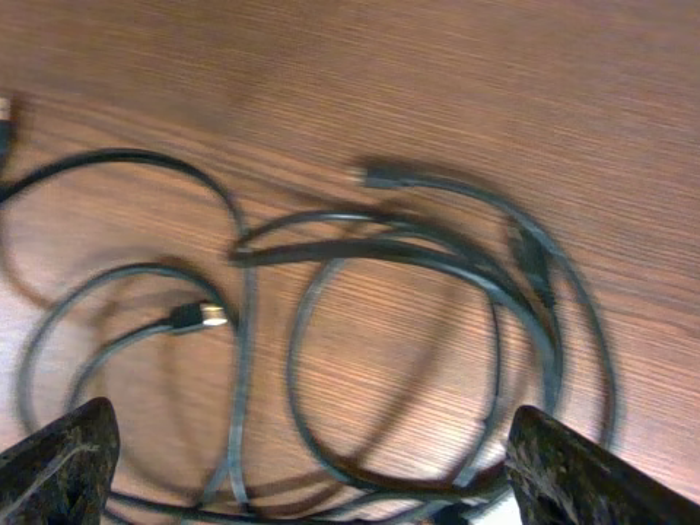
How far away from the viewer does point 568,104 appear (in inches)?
9.59

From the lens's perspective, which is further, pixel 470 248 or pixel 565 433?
pixel 470 248

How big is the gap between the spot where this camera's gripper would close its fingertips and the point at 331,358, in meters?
0.159

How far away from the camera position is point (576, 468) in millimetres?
73

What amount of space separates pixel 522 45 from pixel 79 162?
24.8 cm

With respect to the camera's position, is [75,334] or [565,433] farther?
[75,334]

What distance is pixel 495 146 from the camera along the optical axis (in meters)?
0.246

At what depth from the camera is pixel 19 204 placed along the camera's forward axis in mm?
262

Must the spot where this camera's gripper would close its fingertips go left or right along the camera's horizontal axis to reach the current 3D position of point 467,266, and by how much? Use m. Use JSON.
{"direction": "right", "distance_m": 0.065}

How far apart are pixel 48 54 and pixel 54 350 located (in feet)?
0.564

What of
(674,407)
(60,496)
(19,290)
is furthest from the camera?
(19,290)

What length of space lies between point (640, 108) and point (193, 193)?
233 mm

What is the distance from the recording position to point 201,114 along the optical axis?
255mm

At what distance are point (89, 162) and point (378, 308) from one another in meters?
0.183

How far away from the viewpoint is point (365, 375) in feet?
0.827

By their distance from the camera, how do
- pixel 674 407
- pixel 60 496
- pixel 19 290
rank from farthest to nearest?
1. pixel 19 290
2. pixel 674 407
3. pixel 60 496

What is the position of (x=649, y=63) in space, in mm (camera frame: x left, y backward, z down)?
(-147, -241, -98)

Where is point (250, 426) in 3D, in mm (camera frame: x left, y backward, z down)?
(55, -257, 90)

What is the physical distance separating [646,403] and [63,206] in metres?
0.329

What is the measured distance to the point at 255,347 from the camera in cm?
25.5

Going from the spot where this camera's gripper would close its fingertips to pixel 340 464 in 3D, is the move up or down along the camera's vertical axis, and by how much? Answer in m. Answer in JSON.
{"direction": "down", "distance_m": 0.074}

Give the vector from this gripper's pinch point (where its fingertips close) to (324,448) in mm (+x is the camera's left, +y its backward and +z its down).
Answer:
(7, -160, 66)

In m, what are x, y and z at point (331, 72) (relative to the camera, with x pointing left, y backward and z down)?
(0.010, -0.251, -0.101)

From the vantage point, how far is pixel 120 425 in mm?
261

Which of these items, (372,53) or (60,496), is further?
(372,53)

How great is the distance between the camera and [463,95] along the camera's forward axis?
0.809 ft

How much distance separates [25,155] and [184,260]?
115mm
